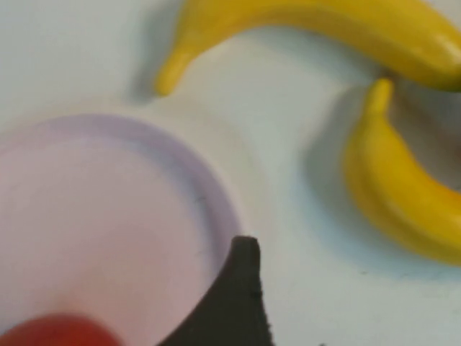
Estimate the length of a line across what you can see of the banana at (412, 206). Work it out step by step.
Physical size ≈ 8.9 cm
Edges: (360, 120), (447, 263)
Apparent size = √((447 − 360)² + (263 − 120)²) = 167 px
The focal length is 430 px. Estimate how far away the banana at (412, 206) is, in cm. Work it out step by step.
Depth = focal length × physical size / apparent size = 430 × 8.9 / 167 = 22.9 cm
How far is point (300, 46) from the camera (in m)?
0.270
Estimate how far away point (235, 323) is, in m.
0.069
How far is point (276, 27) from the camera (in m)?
0.271
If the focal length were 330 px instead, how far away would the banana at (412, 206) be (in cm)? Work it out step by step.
Depth = focal length × physical size / apparent size = 330 × 8.9 / 167 = 17.6 cm
